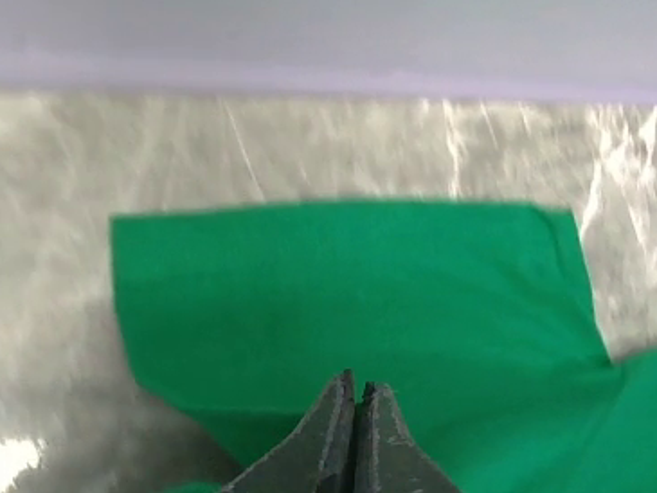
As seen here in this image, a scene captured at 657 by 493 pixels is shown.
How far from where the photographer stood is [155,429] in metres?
0.21

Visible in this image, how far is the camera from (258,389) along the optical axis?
0.23m

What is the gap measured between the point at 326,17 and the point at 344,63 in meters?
0.03

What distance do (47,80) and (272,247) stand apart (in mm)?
85

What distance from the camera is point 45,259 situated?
0.22 metres

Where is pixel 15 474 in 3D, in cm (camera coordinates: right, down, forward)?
(-8.8, 6.4, 19.9)

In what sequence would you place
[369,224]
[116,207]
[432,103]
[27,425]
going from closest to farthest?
[27,425] → [116,207] → [369,224] → [432,103]

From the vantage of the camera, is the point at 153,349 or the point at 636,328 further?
the point at 636,328

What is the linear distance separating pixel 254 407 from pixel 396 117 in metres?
0.12

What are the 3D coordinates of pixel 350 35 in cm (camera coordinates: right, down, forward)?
(0.8, -7.0, 24.1)

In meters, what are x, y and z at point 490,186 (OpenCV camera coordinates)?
(0.063, -0.023, 0.272)

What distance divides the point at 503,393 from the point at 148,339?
0.12 m

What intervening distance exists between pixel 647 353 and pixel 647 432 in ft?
0.11

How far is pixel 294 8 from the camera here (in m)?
0.23

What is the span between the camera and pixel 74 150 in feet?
0.74

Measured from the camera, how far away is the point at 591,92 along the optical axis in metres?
0.30

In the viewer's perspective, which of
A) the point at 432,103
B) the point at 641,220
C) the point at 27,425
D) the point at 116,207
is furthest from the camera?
the point at 641,220

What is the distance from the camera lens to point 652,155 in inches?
11.92

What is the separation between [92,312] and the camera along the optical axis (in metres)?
0.22

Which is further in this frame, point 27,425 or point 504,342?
point 504,342

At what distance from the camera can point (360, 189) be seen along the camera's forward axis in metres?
0.25

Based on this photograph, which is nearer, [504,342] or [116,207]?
[116,207]

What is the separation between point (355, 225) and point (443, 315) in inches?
1.78
